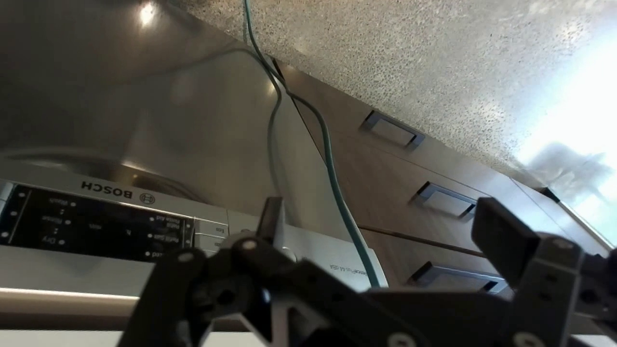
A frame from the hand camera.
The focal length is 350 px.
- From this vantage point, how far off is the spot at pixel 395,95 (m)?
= 1.179
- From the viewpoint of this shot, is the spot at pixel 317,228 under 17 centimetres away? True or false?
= False.
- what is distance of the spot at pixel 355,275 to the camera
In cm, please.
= 37.4
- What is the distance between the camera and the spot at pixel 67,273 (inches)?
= 8.3
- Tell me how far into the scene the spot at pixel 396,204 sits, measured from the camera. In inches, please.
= 24.7
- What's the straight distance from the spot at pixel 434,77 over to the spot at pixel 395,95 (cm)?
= 13.9
